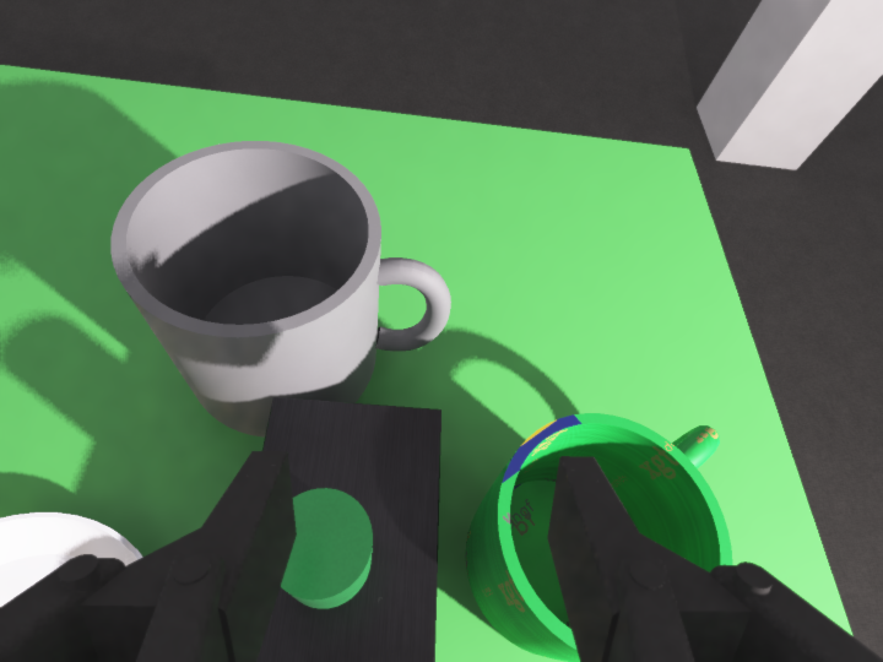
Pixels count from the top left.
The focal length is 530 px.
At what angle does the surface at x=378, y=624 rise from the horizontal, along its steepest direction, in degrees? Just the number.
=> 0
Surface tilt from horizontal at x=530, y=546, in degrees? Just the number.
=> 0
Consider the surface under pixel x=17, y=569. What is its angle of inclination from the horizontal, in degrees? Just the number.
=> 0
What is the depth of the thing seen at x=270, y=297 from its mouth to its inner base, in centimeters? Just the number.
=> 7.8
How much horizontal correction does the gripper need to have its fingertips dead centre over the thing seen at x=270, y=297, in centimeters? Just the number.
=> 11.0
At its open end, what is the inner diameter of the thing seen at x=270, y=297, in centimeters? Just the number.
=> 7.7
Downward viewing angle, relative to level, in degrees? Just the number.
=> 58
